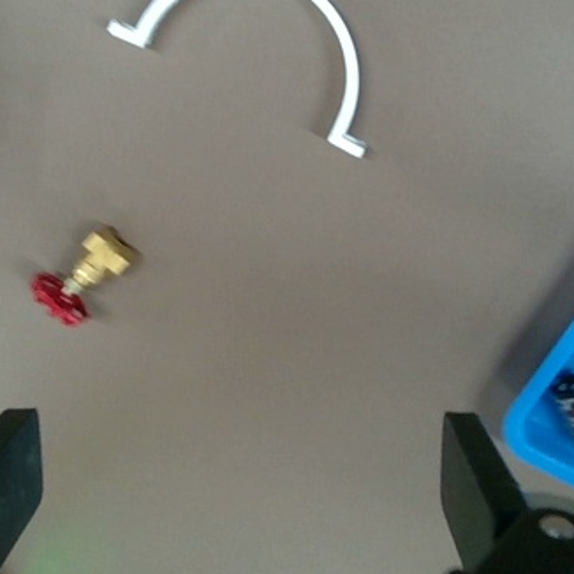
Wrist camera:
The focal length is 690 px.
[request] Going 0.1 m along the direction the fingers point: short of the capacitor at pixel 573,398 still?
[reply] yes
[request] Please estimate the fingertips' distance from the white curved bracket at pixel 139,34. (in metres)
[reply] roughly 0.363 m
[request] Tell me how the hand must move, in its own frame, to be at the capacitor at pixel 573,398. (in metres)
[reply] right 0.234 m, down 0.130 m, forward 0.352 m
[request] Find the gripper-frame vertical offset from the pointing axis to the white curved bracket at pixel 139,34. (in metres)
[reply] up 0.143 m
